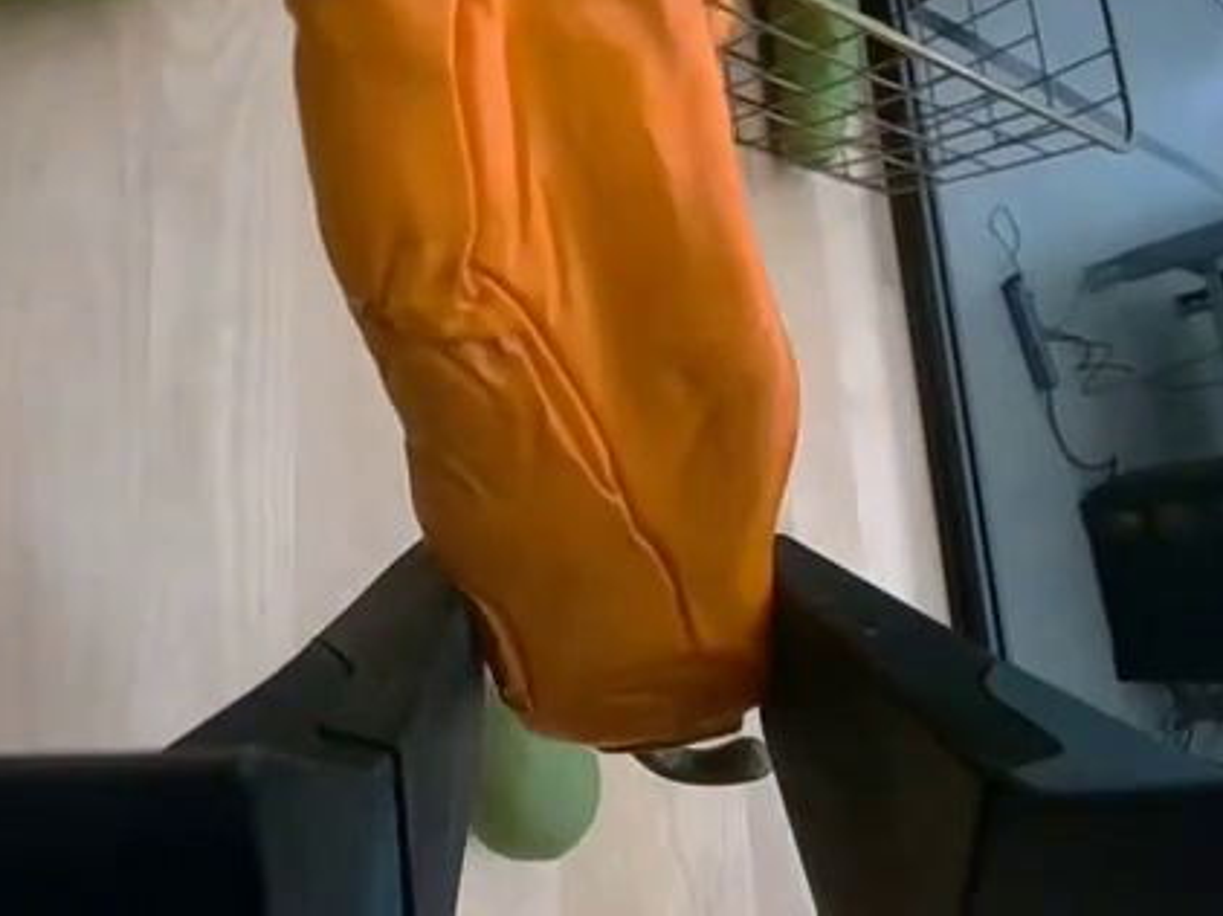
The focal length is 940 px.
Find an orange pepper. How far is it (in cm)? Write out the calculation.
Position in the image: (523, 166)
Opposite edges: (363, 333), (755, 252)
Size in pixels = sqrt((755 - 363)^2 + (333 - 252)^2) = 400 px
Actual size: about 3.0 cm
Distance = focal length * actual size / size in pixels = 940 * 3.0 / 400 = 7.0 cm
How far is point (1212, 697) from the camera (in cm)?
217.3
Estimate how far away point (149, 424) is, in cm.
27.7
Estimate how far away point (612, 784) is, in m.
0.344
